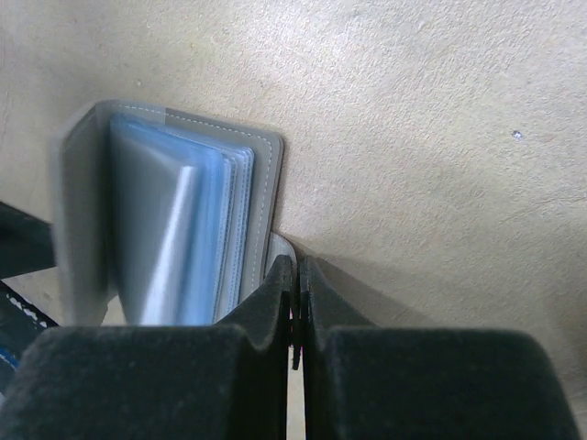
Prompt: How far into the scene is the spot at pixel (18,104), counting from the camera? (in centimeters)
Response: Close to 19.7 centimeters.

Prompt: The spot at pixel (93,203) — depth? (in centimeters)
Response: 15.7 centimeters or so.

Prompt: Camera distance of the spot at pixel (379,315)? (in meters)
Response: I'd estimate 0.146 meters.

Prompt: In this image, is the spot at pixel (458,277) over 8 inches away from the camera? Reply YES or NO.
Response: NO

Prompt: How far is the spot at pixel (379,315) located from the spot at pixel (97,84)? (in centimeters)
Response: Roughly 16.8 centimeters in a straight line.

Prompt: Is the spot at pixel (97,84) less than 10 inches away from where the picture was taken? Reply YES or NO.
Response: YES

